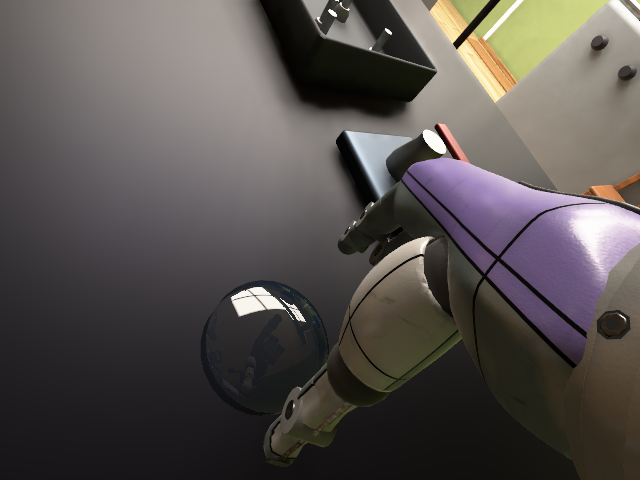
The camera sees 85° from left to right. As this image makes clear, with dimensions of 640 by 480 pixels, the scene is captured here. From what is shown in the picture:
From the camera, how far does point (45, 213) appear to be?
0.692ft

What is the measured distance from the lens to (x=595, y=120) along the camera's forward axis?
90.66 inches

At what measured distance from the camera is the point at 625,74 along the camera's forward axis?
2116mm

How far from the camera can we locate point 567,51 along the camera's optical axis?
2380 mm

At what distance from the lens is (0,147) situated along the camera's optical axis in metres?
0.217

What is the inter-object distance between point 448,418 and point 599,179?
2.749 meters

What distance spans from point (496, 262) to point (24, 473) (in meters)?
0.213

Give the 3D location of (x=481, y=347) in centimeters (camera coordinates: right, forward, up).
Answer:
(3.2, 6.9, -2.1)

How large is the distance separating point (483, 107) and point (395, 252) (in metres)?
0.748

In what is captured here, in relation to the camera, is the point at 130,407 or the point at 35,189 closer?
the point at 130,407

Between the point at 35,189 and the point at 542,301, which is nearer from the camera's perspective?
the point at 542,301

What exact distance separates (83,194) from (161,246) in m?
0.059

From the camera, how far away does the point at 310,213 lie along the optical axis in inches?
12.67

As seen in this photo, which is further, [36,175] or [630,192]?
[630,192]

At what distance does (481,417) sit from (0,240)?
372 millimetres

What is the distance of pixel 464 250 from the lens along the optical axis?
7.6cm

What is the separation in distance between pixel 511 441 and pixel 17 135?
1.475 ft

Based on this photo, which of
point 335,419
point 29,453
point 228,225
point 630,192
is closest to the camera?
point 335,419

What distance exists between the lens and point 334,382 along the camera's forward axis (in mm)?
109

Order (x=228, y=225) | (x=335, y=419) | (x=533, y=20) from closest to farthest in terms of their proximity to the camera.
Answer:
(x=335, y=419)
(x=228, y=225)
(x=533, y=20)

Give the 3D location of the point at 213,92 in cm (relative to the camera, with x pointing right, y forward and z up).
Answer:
(-10.3, 33.6, 14.3)

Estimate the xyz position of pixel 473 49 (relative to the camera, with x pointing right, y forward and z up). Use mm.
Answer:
(1765, 3990, 2191)

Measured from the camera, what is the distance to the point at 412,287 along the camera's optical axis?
8.7cm
